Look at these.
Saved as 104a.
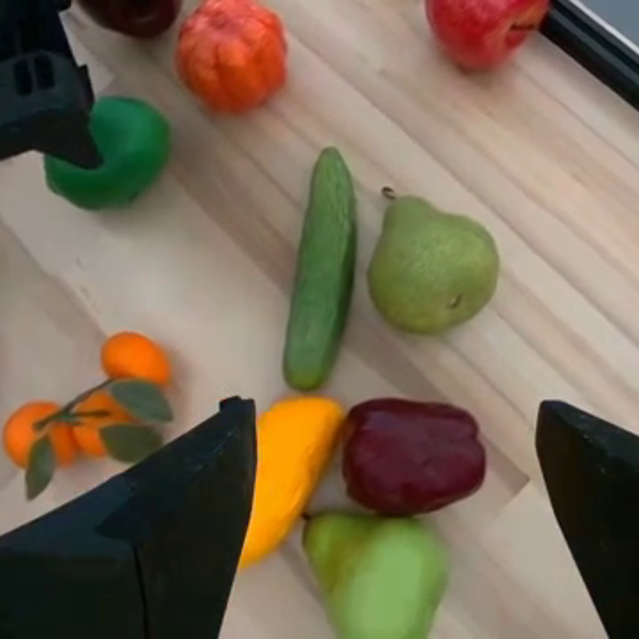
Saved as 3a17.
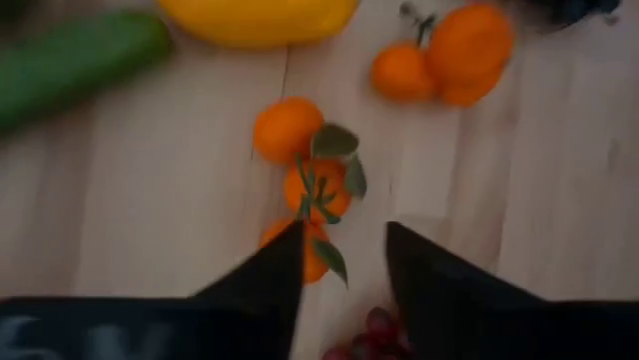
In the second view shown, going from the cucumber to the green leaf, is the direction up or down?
Down

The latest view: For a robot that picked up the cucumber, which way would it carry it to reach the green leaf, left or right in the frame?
Right

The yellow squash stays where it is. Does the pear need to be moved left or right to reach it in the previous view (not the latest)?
Left

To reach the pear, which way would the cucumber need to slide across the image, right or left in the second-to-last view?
Right

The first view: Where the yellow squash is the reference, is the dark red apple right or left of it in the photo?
Right

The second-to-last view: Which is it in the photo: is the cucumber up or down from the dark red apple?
Up

